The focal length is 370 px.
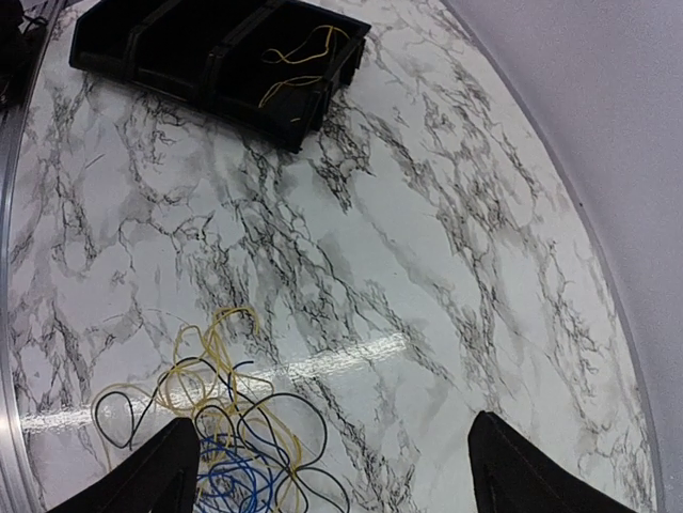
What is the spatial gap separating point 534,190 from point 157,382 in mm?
479

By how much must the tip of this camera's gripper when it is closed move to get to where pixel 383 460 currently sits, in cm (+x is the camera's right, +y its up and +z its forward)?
(4.4, -13.2, 19.8)

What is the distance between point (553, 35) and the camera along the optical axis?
39.9cm

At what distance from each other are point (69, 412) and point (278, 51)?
0.479 metres

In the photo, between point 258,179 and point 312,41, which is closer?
point 258,179

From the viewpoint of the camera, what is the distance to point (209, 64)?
0.331m

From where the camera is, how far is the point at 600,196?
0.411m

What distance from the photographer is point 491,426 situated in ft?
0.279

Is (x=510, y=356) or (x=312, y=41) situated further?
(x=312, y=41)

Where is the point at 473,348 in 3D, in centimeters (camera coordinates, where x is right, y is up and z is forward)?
(13.9, -9.4, 33.9)

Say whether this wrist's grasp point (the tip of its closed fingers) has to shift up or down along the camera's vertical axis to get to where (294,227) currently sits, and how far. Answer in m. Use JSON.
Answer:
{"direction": "up", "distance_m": 0.078}

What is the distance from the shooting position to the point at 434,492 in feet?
0.936

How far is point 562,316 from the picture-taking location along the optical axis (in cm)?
36.7

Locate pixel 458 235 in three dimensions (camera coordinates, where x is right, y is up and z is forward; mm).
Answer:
(135, 19, 381)

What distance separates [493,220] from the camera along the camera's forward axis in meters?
0.395

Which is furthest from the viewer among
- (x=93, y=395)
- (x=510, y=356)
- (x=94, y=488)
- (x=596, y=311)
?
(x=596, y=311)

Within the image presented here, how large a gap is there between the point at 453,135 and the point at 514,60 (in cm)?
22.3

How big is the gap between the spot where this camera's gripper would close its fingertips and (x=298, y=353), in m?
0.228

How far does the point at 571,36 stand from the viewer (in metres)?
0.370

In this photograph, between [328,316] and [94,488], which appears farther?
[328,316]

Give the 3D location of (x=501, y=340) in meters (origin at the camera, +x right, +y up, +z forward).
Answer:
(0.174, -0.089, 0.346)

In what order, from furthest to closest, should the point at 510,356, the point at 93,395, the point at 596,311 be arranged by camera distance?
the point at 596,311
the point at 510,356
the point at 93,395

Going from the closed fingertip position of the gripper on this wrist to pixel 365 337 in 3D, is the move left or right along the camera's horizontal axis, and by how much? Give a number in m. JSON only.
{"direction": "right", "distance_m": 0.029}

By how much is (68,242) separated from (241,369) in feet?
0.744

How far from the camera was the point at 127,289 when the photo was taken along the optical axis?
0.311 metres

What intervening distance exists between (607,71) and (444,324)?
0.386 metres

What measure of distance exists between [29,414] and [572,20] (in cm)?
78.9
